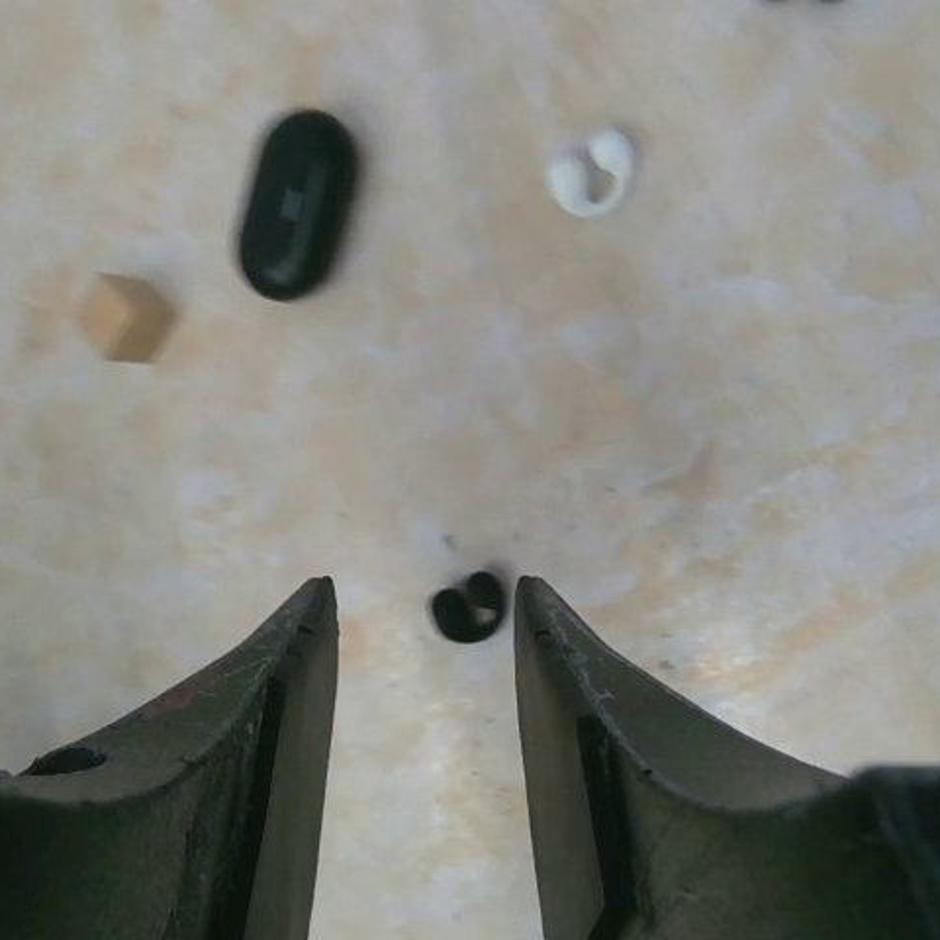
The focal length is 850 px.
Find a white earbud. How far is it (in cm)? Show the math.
Location: (606, 147)
Edges: (557, 201), (633, 153)
Apparent size = √((633 - 557)² + (201 - 153)²) = 90 px
True size ≈ 2.7 cm
Distance from the camera = focal length · true size / apparent size = 850 · 2.7 / 90 = 25.5 cm
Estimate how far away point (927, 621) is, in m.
0.234
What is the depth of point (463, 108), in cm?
28.4
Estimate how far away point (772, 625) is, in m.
0.252
